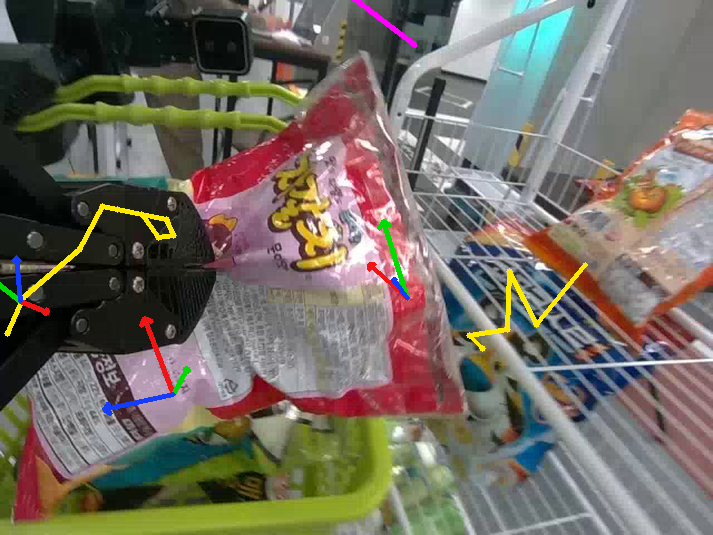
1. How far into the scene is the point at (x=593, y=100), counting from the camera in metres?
1.800 metres
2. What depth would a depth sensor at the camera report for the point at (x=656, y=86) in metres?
1.750 metres
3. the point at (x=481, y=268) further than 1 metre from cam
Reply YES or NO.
NO
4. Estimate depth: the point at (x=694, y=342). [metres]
0.445 metres
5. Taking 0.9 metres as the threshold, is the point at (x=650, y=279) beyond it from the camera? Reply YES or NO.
NO
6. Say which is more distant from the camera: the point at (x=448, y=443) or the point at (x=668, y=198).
the point at (x=448, y=443)
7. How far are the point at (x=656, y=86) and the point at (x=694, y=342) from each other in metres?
1.750 metres
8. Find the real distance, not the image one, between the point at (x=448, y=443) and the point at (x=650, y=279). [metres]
0.320 metres
